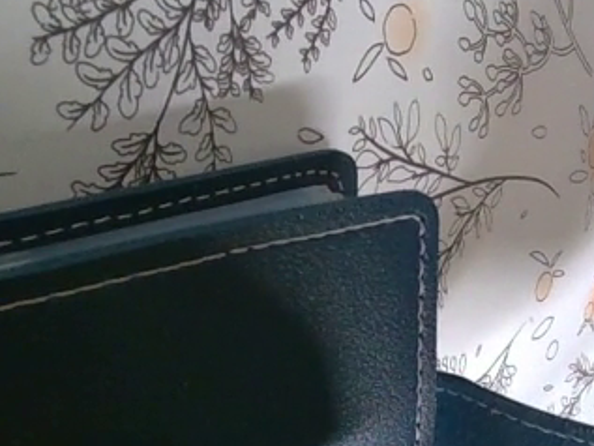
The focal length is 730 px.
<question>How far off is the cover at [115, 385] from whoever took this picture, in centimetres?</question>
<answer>Looks like 8.1 centimetres.</answer>
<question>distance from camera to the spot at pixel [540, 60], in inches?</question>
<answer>I'd estimate 6.5 inches.</answer>
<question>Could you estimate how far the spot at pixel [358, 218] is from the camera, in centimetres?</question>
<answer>It's 9.4 centimetres away.</answer>
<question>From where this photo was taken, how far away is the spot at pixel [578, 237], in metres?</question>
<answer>That's 0.197 metres.</answer>
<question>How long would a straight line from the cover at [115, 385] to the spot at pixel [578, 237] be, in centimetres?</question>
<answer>Roughly 15.3 centimetres.</answer>
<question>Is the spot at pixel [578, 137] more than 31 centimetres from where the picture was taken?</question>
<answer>no</answer>
